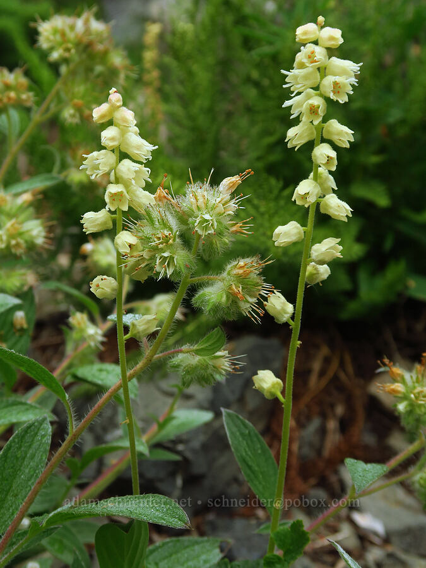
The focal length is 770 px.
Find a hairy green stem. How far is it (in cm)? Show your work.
Position in the image: (289, 367)
Edges: (271, 553), (318, 124)
Size in pixels = sqrt((318 - 271)**2 + (553 - 124)**2) = 432 px
Actual size ~ 10.9 cm
Distance = focal length * actual size / size in pixels = 770 * 10.9 / 432 = 19.4 cm
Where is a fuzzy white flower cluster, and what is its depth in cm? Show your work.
Position in the image: (312, 127)
Edges: (314, 283), (320, 16)
Size in pixels = sqrt((320 - 314)**2 + (283 - 16)**2) = 267 px
Actual size ~ 6.4 cm
Distance = focal length * actual size / size in pixels = 770 * 6.4 / 267 = 18.5 cm
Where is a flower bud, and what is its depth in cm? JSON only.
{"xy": [137, 147], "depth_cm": 18.1}
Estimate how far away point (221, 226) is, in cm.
18.4
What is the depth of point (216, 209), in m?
0.18
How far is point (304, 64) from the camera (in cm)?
18.2
